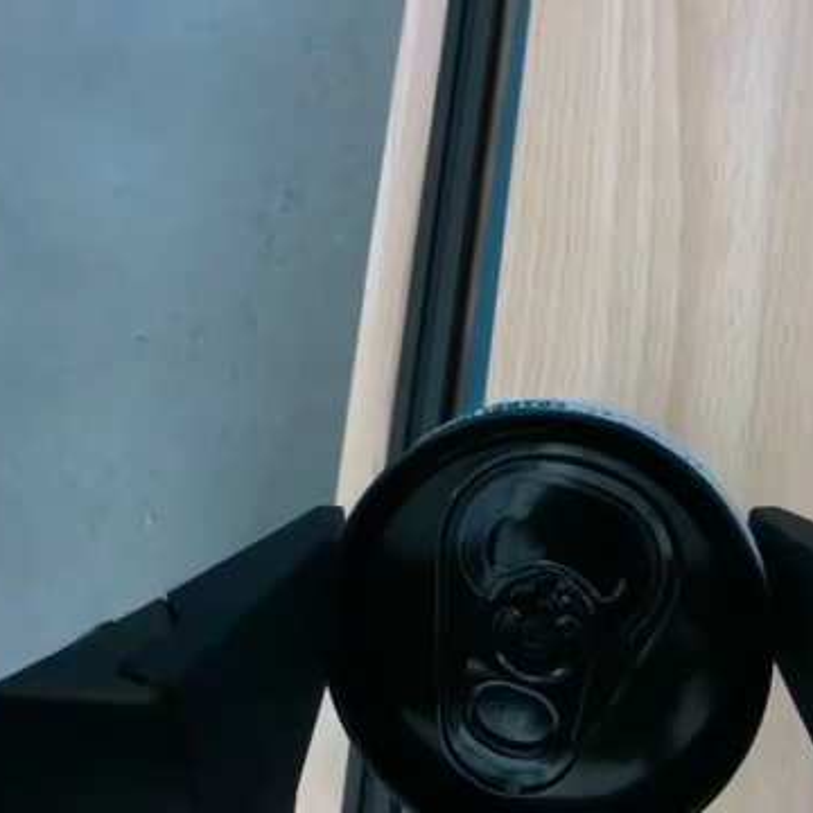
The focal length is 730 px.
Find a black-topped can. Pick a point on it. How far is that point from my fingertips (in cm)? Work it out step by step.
Where the fingertips would meet: pixel (548, 540), depth ≈ 11.0 cm
Black-topped can: pixel (552, 665), depth ≈ 9.3 cm
Forward = object depth − fingertip depth = 9.3 − 11.0 = -1.7 cm
Right of the fingertips ≈ -0.1 cm
Down from the fingertips ≈ 1.3 cm
Total distance = √(forward² + right² + down²) = √((-1.7)² + (-0.1)² + 1.3²) = 2.1 cm
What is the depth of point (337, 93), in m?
1.224
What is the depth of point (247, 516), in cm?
117.7
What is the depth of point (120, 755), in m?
0.052
